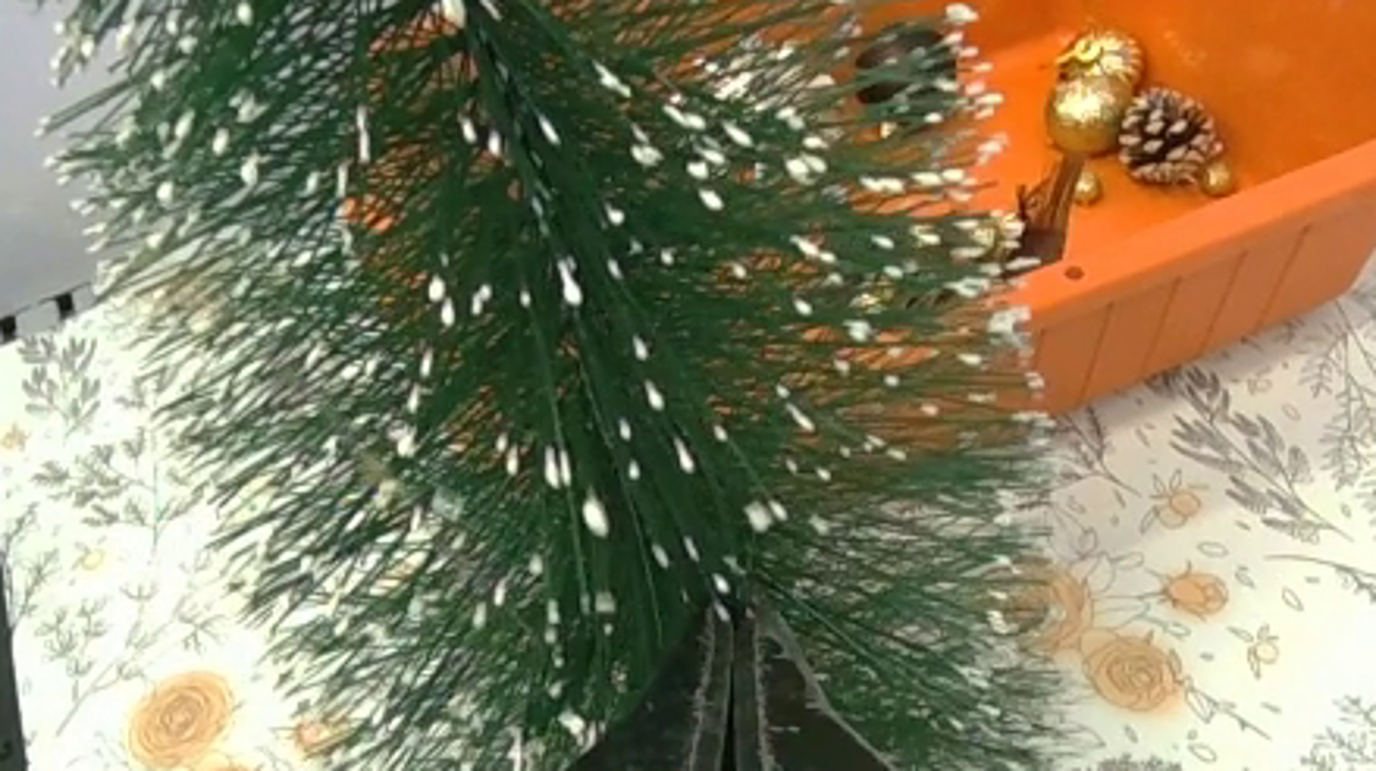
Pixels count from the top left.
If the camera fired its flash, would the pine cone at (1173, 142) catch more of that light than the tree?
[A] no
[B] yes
A
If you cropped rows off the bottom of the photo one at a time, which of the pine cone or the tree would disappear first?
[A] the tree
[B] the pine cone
A
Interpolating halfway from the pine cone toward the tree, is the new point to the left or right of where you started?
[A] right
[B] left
B
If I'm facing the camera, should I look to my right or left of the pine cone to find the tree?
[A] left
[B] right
B
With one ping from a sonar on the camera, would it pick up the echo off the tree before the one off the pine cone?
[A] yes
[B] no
A
